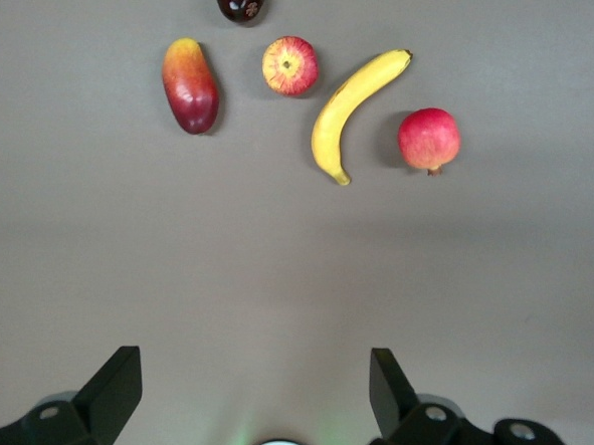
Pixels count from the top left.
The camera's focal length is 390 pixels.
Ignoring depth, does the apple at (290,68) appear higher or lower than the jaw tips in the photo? Higher.
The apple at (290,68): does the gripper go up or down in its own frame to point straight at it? Up.
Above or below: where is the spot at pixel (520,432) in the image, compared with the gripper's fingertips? Below.
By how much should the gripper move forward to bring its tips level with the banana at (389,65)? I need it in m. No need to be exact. 0.35 m.
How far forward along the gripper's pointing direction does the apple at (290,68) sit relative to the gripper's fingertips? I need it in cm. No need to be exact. 33 cm.
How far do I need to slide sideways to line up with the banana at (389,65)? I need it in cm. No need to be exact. Right by 15 cm.
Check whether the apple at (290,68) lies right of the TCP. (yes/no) Yes.
